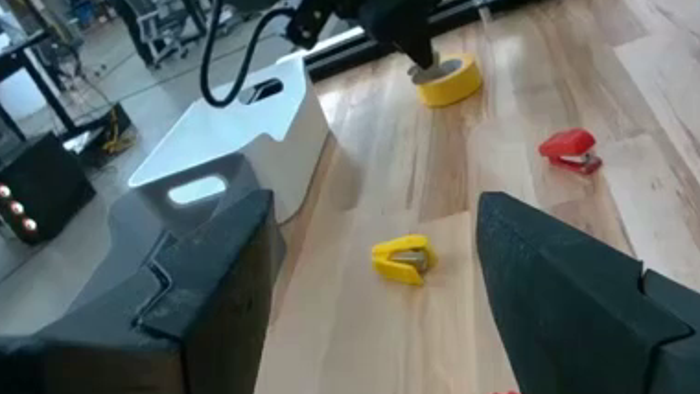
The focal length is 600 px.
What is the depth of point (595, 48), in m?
0.532
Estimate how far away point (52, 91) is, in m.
4.333
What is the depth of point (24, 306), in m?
2.802
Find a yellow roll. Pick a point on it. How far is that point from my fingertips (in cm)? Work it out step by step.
Where the fingertips would meet: at (387, 230), depth ≈ 11.0 cm
Yellow roll: at (444, 91), depth ≈ 56.5 cm
Forward = object depth − fingertip depth = 56.5 − 11.0 = 45.5 cm
Right of the fingertips ≈ 9.6 cm
Down from the fingertips ≈ -5.2 cm
Total distance = √(forward² + right² + down²) = √(45.5² + 9.6² + (-5.2)²) = 46.8 cm
